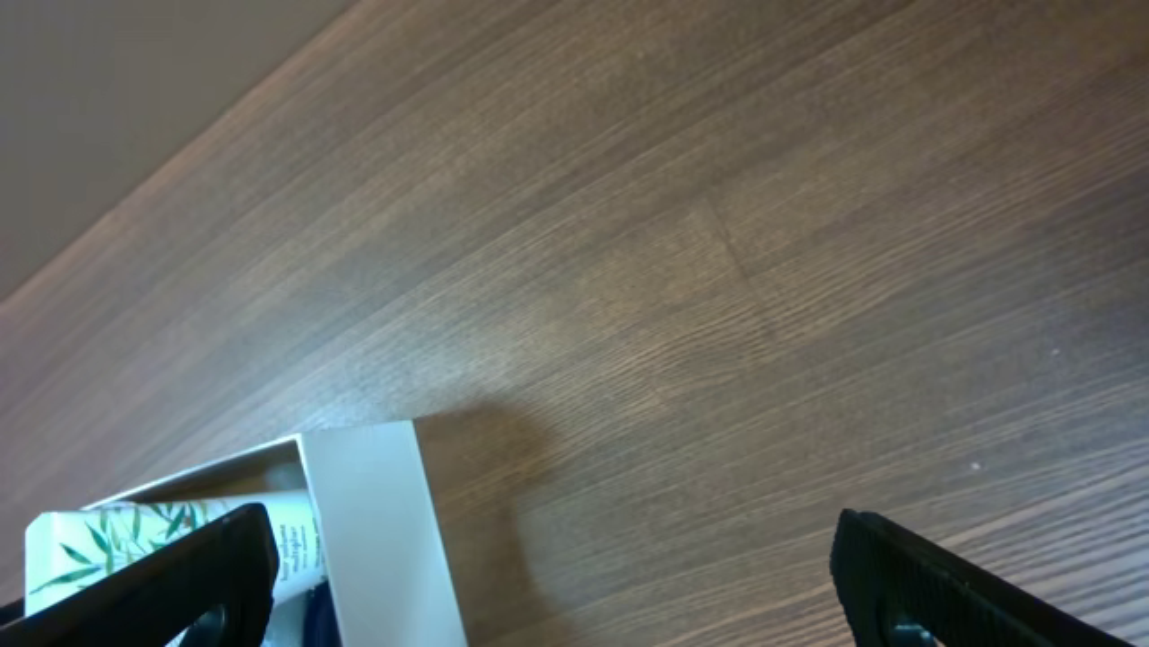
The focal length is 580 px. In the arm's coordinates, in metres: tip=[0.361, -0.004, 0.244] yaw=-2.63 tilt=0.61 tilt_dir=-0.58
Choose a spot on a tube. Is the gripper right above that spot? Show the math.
Tube: pixel (126, 541)
Going straight down, the gripper lands at: (708, 428)
Offset right in the image ~ -0.210 m
Offset up in the image ~ -0.038 m
Image right, in the arm's axes = (cos(yaw), sin(yaw)) = (cos(-2.63), sin(-2.63)) = (-0.872, -0.490)
Image up, in the arm's axes = (-sin(yaw), cos(yaw)) = (0.490, -0.872)
Move = offset right * image right + offset up * image up = -0.210 * (-0.872, -0.490) + (-0.038) * (0.490, -0.872) = (0.165, 0.136) m
Target = tip + move = (0.361, -0.004) + (0.165, 0.136) = (0.526, 0.132) m
Length of the move = sqrt(0.165**2 + 0.136**2) = 0.214 m
Lined up (within 0.02 m)? 0.214 >= 0.02, so no
